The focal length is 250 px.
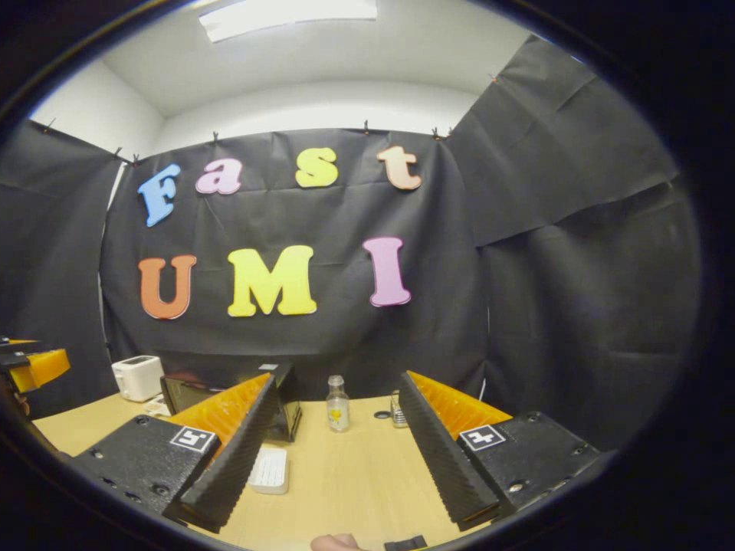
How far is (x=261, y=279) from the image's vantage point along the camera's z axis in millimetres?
896

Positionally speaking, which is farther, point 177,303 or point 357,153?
point 357,153

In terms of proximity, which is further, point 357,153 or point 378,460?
point 357,153

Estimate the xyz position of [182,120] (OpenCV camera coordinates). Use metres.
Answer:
(-1.411, -1.459, 1.136)

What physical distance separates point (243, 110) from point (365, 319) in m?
1.614

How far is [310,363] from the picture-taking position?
0.869 m

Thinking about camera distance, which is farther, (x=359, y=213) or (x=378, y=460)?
(x=359, y=213)

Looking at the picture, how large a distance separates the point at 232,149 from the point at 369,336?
1.204 metres

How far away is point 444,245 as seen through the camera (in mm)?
1029

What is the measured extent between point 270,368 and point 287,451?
0.293m

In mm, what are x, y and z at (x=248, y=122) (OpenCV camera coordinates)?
(-666, -1056, 1070)

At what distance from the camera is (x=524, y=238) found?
71.9 cm

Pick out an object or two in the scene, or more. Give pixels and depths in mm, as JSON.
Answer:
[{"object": "small bottle", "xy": [338, 414], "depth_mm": 535}]

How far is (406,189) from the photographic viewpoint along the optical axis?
106.7 centimetres

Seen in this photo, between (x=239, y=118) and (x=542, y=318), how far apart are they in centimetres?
189.6

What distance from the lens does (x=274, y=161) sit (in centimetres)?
98.6

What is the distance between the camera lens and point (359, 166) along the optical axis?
1.063 metres

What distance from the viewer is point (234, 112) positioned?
3.544 feet
